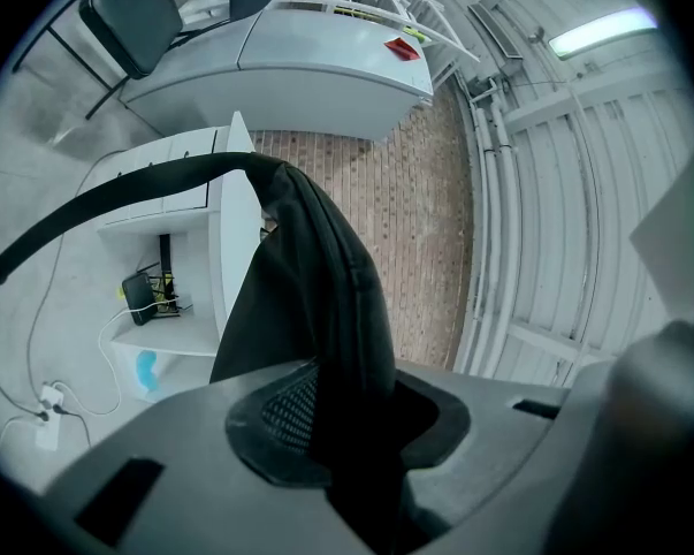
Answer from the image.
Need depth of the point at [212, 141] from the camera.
approximately 0.41 metres
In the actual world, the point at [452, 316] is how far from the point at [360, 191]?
approximately 1.42 metres
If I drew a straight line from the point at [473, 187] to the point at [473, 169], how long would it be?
approximately 0.20 metres
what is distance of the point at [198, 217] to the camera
approximately 0.51 metres
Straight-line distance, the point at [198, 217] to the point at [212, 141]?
approximately 0.28 metres
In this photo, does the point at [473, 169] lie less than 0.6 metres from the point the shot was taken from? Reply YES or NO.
NO
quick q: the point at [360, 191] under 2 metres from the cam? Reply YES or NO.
YES
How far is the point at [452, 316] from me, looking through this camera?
approximately 1.55 metres
